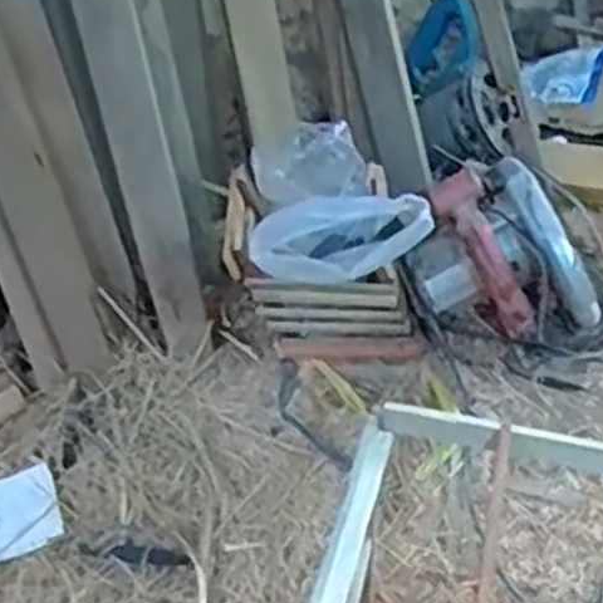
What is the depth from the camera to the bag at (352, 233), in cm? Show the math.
Edges: (248, 238), (430, 233)
True size across the view ~ 21.2 cm
Apparent size = sqrt((430 - 248)**2 + (238 - 233)**2) = 182 px
Focal length ~ 990 px
Depth = focal length * true size / apparent size = 990 * 21.2 / 182 = 115.3 cm
